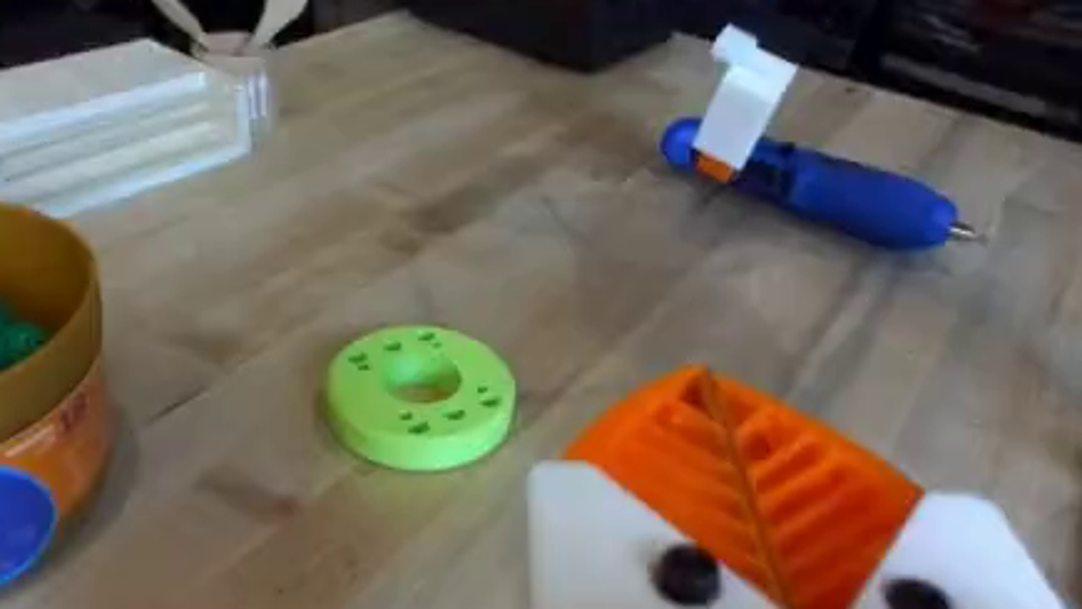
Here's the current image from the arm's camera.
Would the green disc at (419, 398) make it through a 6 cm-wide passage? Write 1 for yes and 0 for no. 0
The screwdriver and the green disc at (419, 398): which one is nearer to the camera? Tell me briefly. The green disc, I think.
